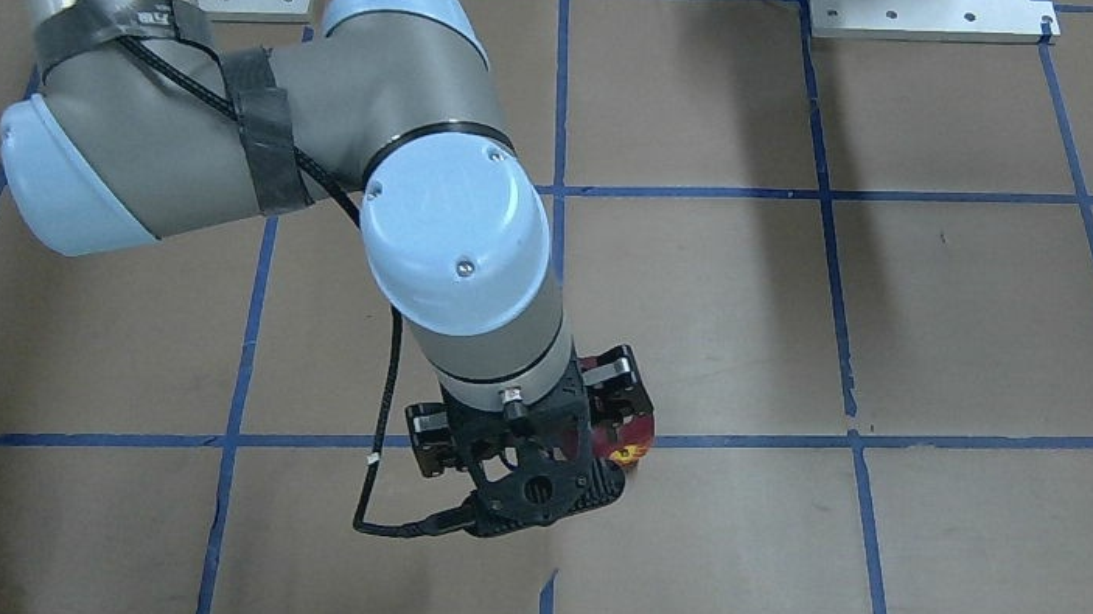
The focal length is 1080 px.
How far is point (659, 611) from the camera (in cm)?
79.3
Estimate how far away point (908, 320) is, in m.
0.923
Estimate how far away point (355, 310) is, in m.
0.903
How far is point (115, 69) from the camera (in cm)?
48.5
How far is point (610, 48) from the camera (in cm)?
105.4
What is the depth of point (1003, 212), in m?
0.987
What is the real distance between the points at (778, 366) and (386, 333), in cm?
32.6
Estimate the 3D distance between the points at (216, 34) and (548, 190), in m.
0.366
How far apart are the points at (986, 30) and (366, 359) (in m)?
0.681
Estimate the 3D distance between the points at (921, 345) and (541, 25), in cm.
47.6
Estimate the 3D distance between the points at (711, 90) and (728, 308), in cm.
23.7
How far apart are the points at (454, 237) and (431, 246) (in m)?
0.010
